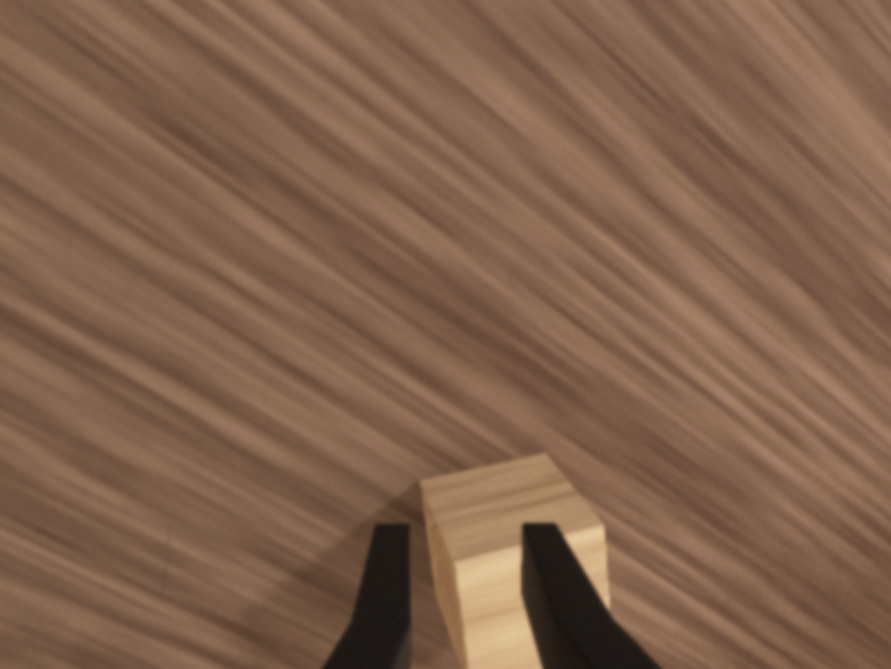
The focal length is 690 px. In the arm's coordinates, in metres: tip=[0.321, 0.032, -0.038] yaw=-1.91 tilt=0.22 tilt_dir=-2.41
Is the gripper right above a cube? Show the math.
Cube: at (489, 553)
Going straight down, the gripper lands at: (404, 420)
Offset right in the picture ≈ 0.011 m
Offset up in the picture ≈ -0.015 m
Picture right, in the arm's axes = (cos(yaw), sin(yaw)) = (cos(-1.91), sin(-1.91)) = (-0.333, -0.943)
Picture up, in the arm's axes = (-sin(yaw), cos(yaw)) = (0.943, -0.333)
Move = offset right × picture right + offset up × picture up = 0.011 × (-0.333, -0.943) + (-0.015) × (0.943, -0.333) = (-0.018, -0.005) m
Goal = tip + move = (0.321, 0.032) + (-0.018, -0.005) = (0.303, 0.027) m
Distance to move = √((-0.018)² + (-0.005)²) = 0.019 m
Lined up (within 0.02 m)? 0.019 < 0.02, so yes
